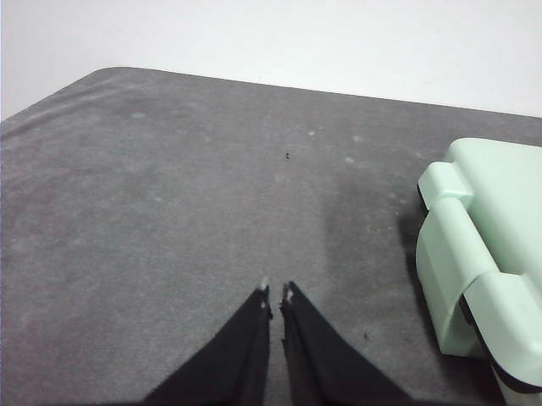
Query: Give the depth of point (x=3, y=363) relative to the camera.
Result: Approx. 21.5cm.
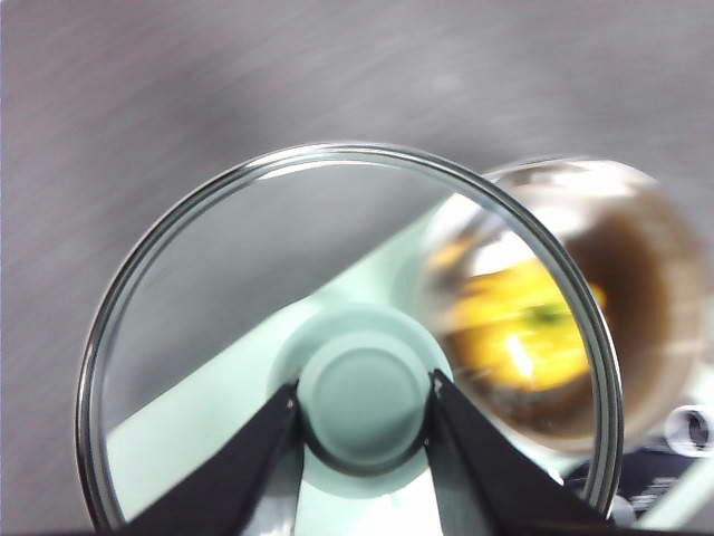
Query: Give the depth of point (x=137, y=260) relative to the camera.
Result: Approx. 15.0cm.
